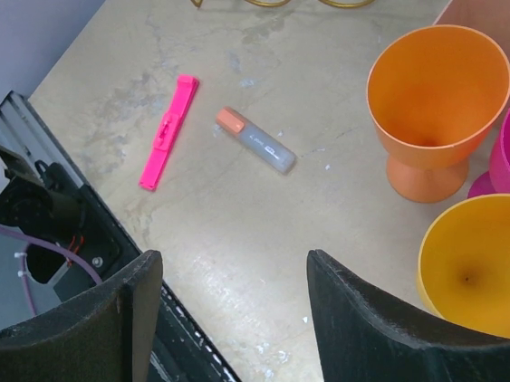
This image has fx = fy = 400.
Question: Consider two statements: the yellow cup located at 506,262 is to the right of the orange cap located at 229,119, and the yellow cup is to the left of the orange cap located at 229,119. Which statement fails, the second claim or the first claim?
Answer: the second claim

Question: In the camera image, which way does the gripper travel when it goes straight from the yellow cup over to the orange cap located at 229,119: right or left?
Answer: left

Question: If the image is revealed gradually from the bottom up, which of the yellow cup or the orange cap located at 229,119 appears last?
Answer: the orange cap

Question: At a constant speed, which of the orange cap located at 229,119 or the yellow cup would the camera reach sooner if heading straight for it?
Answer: the yellow cup

